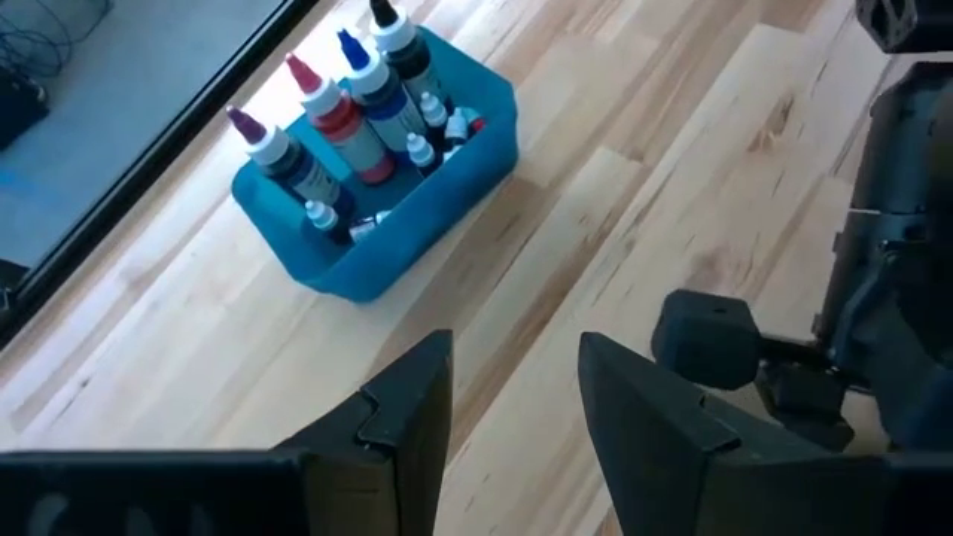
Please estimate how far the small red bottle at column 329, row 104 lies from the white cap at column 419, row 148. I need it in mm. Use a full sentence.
Measured point to point, the small red bottle at column 329, row 104 and the white cap at column 419, row 148 are 67 millimetres apart.
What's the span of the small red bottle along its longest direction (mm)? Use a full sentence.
Judging from the image, the small red bottle is about 111 millimetres long.
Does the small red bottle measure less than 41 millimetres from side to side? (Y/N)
Y
